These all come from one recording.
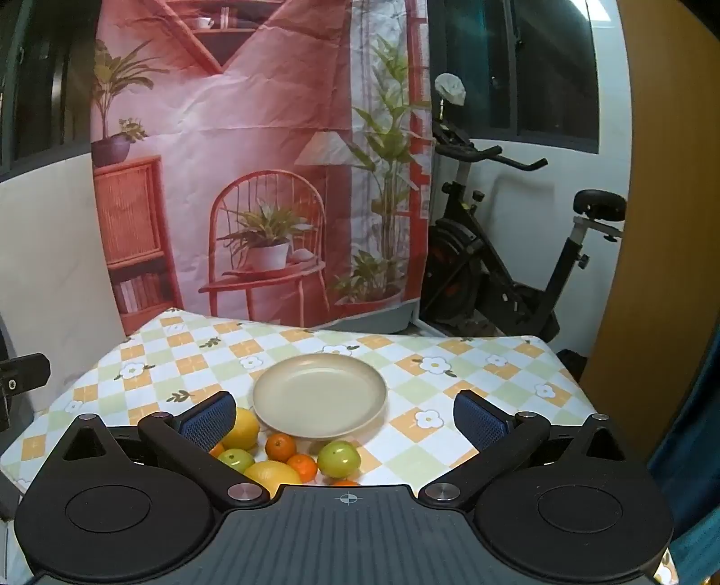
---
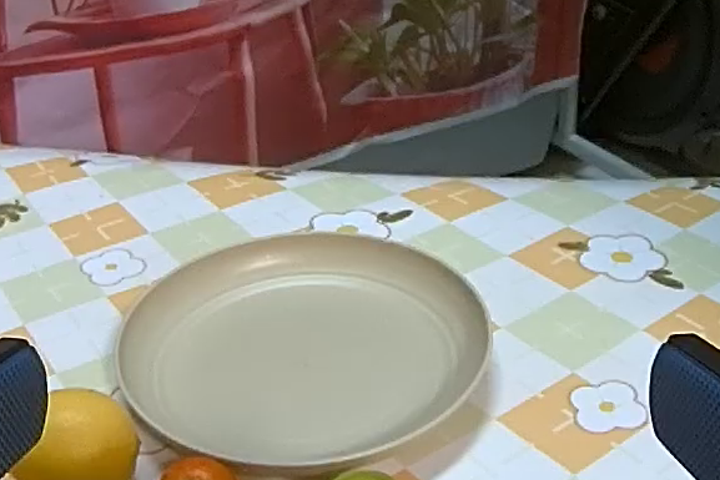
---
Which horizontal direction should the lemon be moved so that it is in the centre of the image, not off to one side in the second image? right
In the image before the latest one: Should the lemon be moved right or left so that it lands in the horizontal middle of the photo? right
